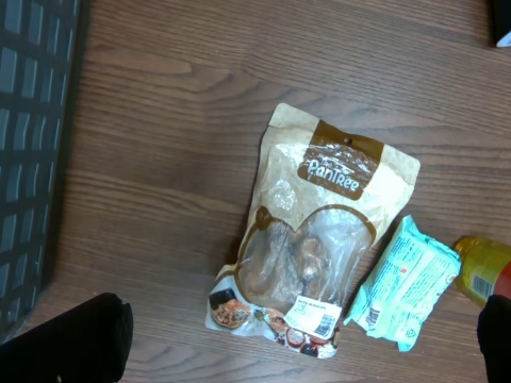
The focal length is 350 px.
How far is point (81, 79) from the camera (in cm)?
32.4
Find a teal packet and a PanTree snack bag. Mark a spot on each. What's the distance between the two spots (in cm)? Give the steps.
Teal packet: at (413, 275), depth ≈ 33.6 cm
PanTree snack bag: at (335, 179), depth ≈ 33.2 cm
Difference across the image ≈ 12.1 cm
Depth difference = 33.6 − 33.2 = 0.4 cm
Straight-line distance = √(difference across the image² + depth difference²) = √(12.1² + 0.4²) = 12.1 cm
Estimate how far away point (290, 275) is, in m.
0.319
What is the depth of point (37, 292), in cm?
30.4
